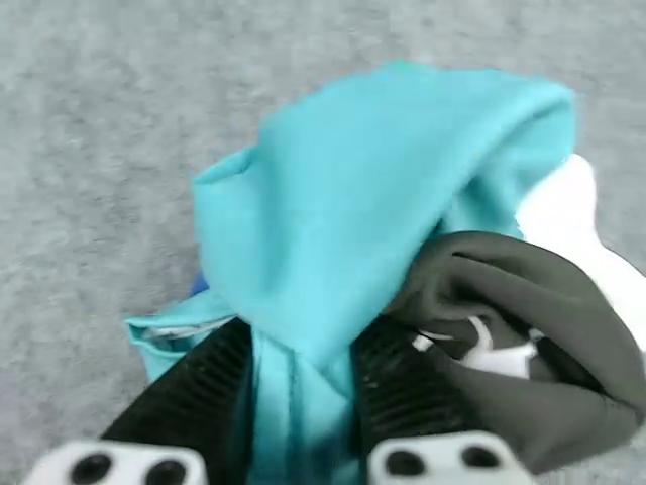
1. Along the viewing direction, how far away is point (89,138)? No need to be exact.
21 cm
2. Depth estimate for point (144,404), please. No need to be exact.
9 cm
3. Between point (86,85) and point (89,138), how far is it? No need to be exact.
2 cm
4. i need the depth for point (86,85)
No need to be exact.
20 cm
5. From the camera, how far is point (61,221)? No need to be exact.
21 cm
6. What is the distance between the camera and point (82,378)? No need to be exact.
22 cm
